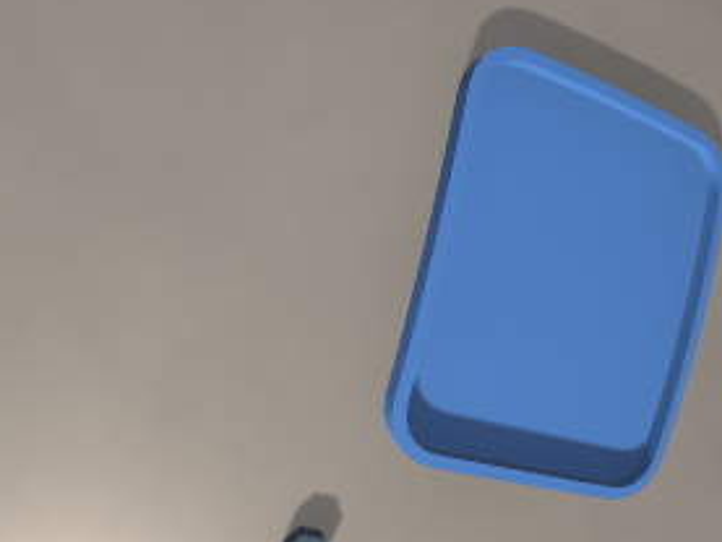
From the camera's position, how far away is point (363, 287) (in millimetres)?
236

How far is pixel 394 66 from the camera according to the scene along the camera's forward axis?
0.23 m

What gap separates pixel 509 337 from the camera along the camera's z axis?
9.76 inches

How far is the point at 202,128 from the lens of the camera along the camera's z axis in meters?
0.22

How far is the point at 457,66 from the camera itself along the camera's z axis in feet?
0.79

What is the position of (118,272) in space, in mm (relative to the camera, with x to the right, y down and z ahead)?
(-84, -1, 215)

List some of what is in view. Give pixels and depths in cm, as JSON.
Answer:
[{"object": "tray", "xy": [556, 282], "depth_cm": 25.2}]

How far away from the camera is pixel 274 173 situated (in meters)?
0.23

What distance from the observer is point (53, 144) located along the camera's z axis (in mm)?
207

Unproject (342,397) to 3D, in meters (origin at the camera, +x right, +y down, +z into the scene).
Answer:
(-0.006, 0.046, 0.237)

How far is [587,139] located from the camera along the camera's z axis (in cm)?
25.2
